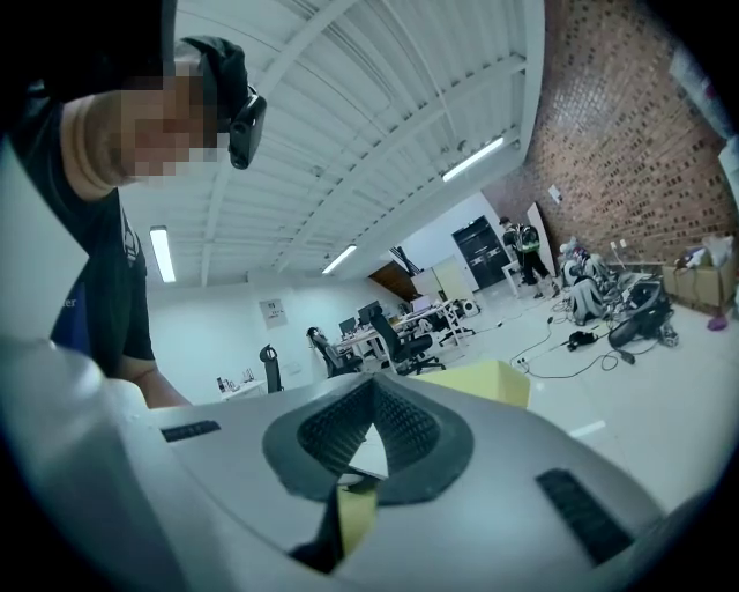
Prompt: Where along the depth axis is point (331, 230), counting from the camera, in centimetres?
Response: about 351.5 centimetres

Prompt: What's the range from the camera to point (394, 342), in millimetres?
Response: about 2268 millimetres

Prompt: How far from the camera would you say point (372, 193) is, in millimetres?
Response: about 2871 millimetres

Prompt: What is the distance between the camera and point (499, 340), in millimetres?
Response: about 1971 millimetres

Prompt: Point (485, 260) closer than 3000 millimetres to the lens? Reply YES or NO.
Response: NO

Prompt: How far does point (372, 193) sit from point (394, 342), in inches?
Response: about 99.3 inches

